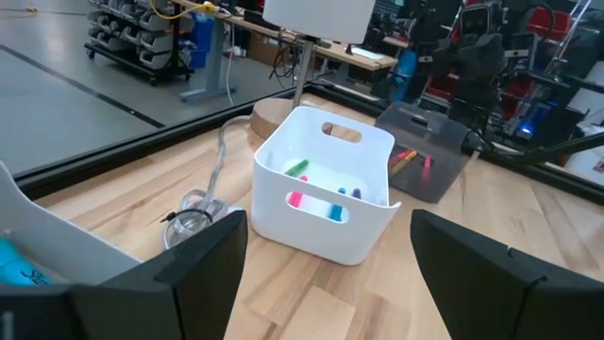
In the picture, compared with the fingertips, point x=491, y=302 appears lower.
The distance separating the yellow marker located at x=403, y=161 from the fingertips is 0.363 meters.
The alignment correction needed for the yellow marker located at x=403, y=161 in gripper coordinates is 0.133 meters right and 0.081 meters down.
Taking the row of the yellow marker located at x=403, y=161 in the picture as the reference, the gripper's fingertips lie below it.
